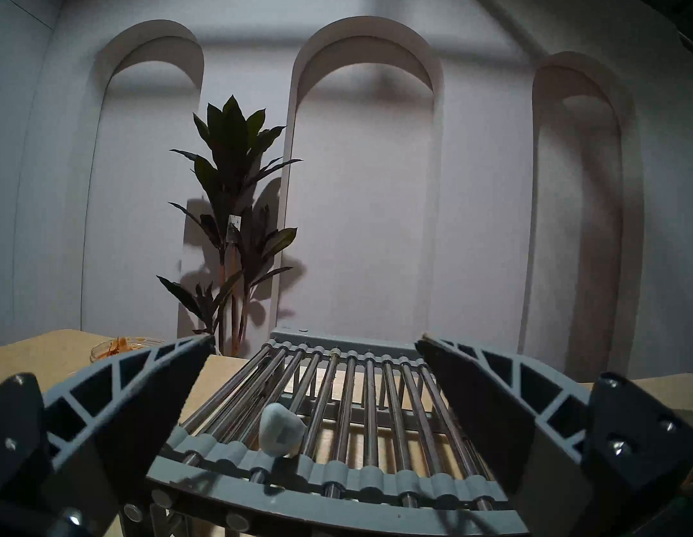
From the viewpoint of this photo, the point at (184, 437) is 0.15 metres away.
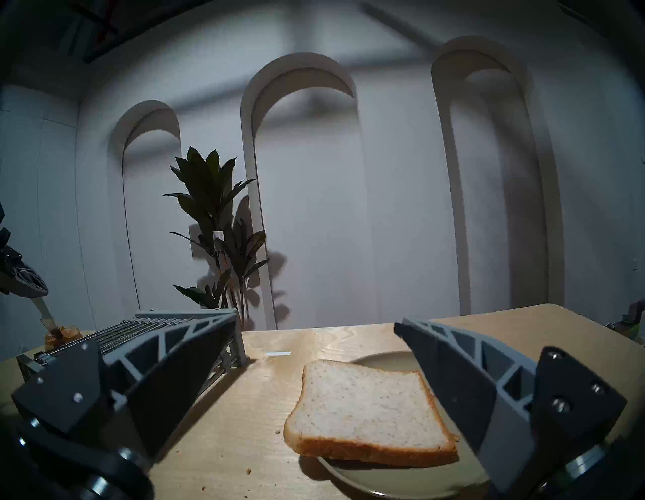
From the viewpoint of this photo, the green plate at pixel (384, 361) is 0.30 metres away.
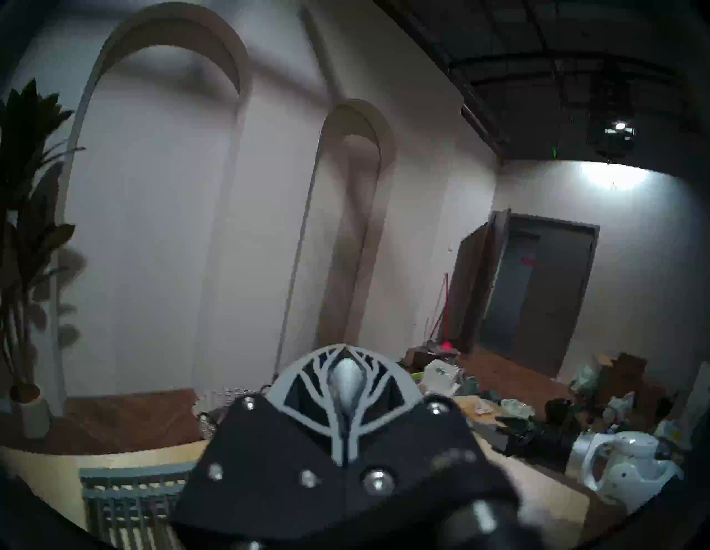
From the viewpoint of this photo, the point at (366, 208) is 2.39 metres away.
